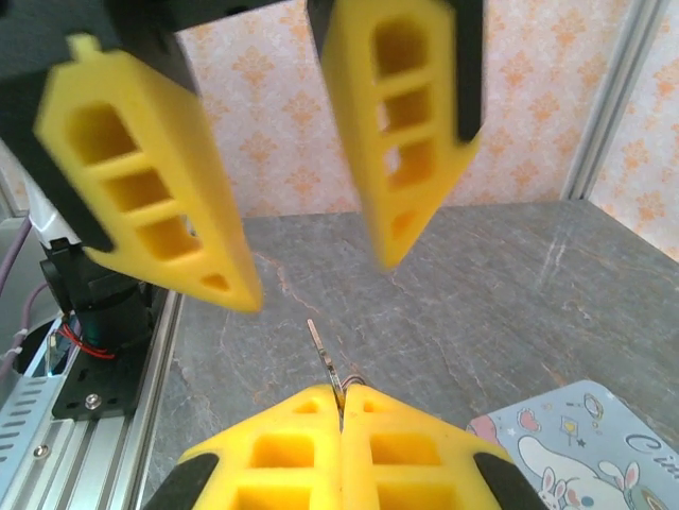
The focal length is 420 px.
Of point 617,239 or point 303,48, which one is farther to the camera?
point 617,239

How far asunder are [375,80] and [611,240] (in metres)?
0.716

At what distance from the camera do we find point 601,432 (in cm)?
29.0

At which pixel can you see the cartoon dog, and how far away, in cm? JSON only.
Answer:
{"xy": [581, 471], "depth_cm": 26.7}

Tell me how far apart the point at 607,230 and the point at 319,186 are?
49.1cm

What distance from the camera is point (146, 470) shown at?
0.333 meters

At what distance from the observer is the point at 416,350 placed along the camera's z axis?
450 mm

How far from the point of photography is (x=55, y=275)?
1.136ft

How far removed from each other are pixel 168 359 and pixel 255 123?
0.390 m

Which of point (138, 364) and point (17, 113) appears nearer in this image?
point (17, 113)

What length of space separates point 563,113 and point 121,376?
31.23 inches

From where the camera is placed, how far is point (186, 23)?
0.110 m

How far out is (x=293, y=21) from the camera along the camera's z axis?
23.07 inches

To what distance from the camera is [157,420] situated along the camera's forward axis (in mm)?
369

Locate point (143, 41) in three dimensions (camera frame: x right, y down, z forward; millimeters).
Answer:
(-40, -42, 82)

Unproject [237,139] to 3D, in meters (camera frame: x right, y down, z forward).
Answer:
(-0.171, -0.179, 0.664)

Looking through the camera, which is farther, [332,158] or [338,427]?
[332,158]

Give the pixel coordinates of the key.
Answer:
(324,356)

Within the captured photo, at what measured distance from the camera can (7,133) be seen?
0.070m
